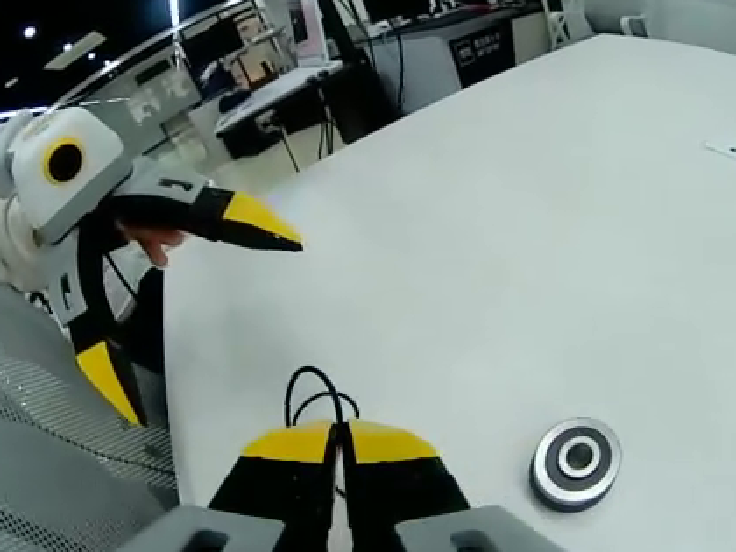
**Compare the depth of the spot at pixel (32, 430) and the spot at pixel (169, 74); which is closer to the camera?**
the spot at pixel (32, 430)

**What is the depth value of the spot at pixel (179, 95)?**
176.9 inches

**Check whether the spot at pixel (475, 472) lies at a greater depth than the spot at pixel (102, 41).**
no

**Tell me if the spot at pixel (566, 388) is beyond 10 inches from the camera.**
no

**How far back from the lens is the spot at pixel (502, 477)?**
6.0 inches

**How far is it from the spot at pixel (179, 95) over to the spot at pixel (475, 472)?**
230.1 inches

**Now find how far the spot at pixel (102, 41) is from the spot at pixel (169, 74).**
48.0 inches

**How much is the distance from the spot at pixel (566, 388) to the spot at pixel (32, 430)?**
12.8 inches

